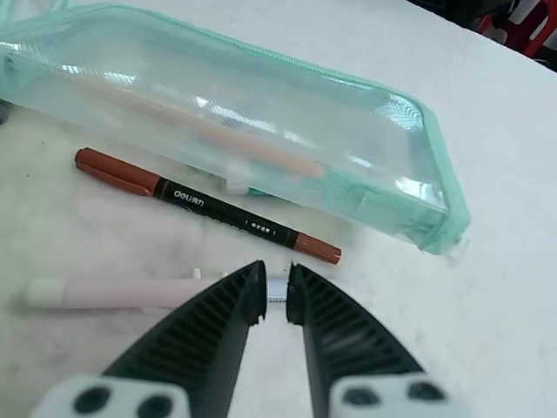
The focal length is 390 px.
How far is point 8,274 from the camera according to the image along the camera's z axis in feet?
0.560

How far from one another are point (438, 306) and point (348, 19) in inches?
10.44

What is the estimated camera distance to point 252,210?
0.727ft

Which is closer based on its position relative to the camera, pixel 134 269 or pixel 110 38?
pixel 134 269

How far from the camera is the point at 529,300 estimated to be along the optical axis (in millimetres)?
247

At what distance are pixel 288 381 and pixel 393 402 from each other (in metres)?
0.119

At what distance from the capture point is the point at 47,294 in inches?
6.42

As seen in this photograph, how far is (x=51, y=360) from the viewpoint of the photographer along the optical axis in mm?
159

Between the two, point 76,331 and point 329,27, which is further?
point 329,27

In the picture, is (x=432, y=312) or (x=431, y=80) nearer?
(x=432, y=312)

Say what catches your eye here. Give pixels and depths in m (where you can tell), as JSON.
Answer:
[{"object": "brown marker", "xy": [212, 207], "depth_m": 0.201}, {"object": "pale pen", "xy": [114, 292], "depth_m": 0.172}, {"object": "clear green pouch", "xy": [262, 114]}]

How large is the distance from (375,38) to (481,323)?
0.836 feet

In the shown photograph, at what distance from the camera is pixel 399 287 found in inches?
8.85

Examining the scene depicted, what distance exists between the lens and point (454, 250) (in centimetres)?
25.2

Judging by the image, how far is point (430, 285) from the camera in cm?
23.2

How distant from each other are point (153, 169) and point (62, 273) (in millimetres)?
70

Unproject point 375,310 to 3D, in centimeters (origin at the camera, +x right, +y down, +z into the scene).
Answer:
(4.8, 5.5, 21.3)

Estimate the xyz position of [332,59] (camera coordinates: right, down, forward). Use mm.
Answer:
(36, -121, 319)
